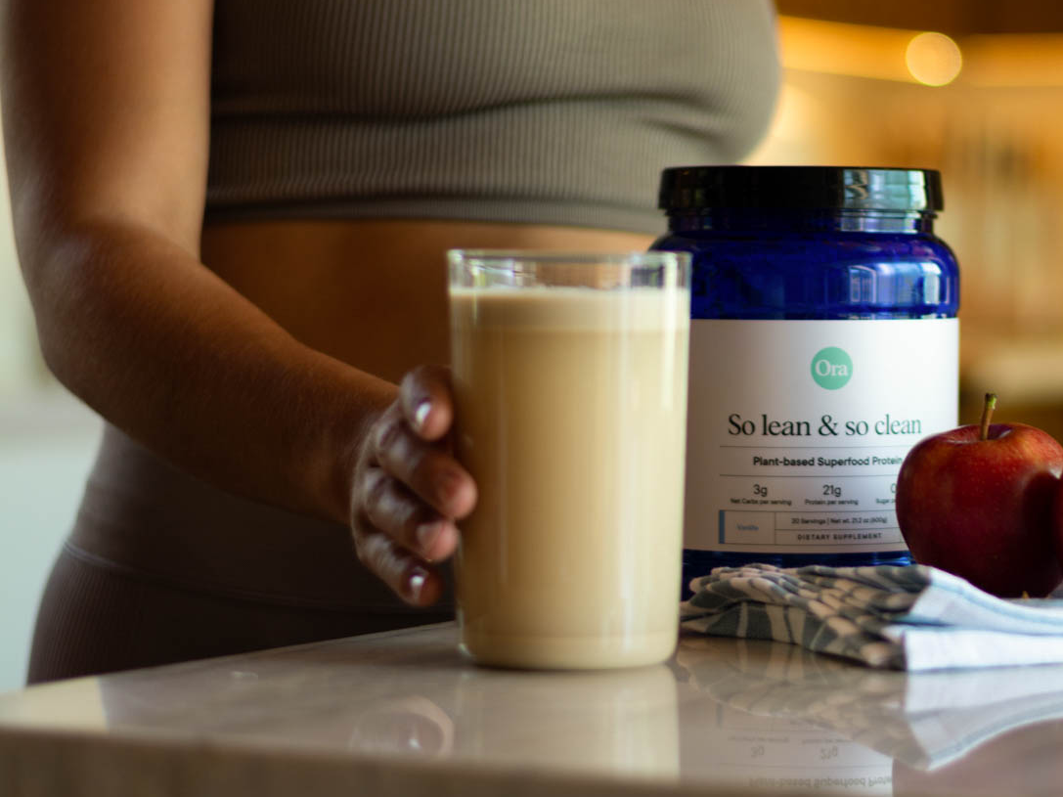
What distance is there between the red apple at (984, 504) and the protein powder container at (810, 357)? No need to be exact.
distance from the red apple at (984, 504) to the protein powder container at (810, 357) is roughly 4 inches

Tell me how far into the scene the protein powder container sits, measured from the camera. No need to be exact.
The range from the camera to the protein powder container is 41 inches.

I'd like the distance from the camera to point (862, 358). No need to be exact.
Relative to the camera, point (862, 358) sits at a depth of 41 inches.

